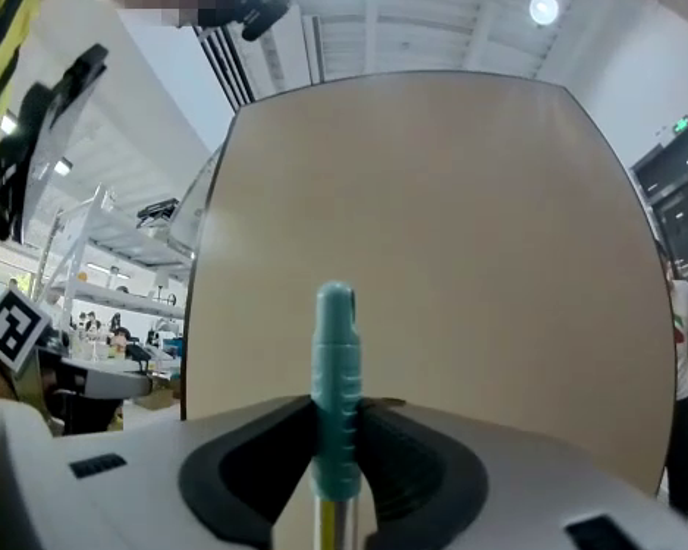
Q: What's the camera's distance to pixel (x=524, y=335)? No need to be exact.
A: Around 23cm
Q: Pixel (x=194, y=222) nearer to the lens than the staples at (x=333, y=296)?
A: No staples in this image
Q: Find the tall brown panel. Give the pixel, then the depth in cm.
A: (x=436, y=239), 29cm
